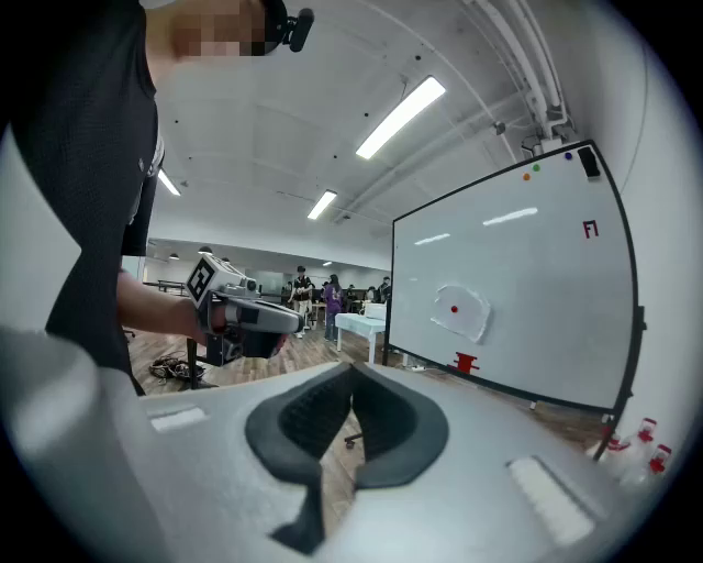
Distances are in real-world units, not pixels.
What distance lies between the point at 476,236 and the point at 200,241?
18.848 feet

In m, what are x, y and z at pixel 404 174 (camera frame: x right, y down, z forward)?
(1.074, -2.176, 2.984)

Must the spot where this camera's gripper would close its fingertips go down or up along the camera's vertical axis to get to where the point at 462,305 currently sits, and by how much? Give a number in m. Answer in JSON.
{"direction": "down", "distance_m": 0.060}

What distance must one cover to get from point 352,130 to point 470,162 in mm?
2228

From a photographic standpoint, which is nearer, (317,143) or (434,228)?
(434,228)

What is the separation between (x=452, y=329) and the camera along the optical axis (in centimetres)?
70.6

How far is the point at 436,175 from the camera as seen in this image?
2.865 metres

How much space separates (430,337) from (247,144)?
431.3 centimetres

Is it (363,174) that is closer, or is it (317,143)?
(317,143)

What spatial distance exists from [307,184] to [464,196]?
13.145 ft

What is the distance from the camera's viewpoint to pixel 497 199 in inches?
21.35

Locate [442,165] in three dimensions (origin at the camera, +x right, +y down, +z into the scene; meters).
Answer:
(1.724, -2.209, 2.587)

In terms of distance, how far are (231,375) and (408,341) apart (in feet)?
7.596

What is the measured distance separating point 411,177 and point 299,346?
4.328 meters

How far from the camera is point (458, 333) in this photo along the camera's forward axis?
67.4cm

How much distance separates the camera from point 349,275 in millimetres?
6104

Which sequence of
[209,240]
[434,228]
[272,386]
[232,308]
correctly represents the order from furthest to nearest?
[209,240]
[434,228]
[232,308]
[272,386]

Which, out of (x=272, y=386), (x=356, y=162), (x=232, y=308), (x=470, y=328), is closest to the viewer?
(x=272, y=386)

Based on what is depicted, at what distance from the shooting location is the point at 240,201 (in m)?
3.947

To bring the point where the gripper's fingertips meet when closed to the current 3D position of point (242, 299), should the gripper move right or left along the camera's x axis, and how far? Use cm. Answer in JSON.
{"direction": "left", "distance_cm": 15.4}

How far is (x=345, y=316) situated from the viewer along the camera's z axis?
10.074 ft

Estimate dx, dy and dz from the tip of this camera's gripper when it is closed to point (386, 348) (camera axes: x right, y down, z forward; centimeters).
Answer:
(25.2, 43.9, 103.9)

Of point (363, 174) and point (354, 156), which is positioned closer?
point (354, 156)

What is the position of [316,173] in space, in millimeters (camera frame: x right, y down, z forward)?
(-812, -2458, 3378)

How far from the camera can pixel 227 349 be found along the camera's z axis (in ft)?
0.638

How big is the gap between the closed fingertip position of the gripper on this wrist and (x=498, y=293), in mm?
729

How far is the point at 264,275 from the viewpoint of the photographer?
17.699 ft
